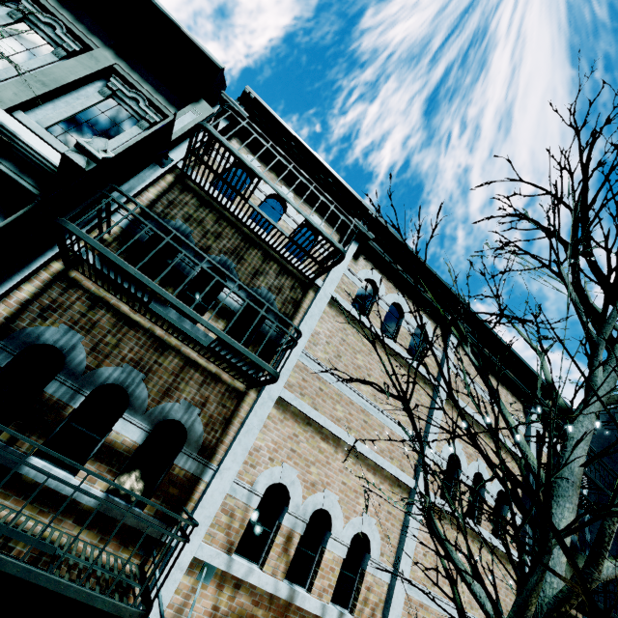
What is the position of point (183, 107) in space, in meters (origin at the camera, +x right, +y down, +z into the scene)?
(-2.50, -4.02, 6.18)

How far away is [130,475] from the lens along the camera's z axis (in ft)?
14.3

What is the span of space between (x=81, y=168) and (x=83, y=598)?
469cm

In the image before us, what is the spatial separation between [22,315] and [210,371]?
261 centimetres

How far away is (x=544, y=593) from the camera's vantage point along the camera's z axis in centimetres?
220

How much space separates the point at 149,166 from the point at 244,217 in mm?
1863

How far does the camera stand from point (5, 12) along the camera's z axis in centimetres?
507

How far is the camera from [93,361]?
14.4ft

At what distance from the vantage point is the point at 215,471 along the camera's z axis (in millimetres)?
4707

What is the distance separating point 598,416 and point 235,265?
5.44 m

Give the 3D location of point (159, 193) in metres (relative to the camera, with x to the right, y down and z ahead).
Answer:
(-2.72, -2.10, 5.62)

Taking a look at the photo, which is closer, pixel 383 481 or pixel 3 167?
pixel 3 167

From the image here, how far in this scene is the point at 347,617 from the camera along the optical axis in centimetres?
507

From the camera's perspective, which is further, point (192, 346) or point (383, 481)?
point (383, 481)

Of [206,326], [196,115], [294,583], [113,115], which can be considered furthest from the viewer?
[196,115]

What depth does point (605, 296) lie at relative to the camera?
11.4ft

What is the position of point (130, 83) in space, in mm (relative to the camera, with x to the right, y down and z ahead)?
(-3302, -4179, 5727)

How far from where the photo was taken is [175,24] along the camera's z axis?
19.2ft

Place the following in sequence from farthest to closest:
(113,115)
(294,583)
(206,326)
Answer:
1. (113,115)
2. (294,583)
3. (206,326)

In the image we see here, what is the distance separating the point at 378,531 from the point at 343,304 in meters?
4.52

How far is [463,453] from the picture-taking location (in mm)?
7723

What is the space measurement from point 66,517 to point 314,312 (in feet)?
15.6

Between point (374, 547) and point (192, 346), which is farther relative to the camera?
point (374, 547)
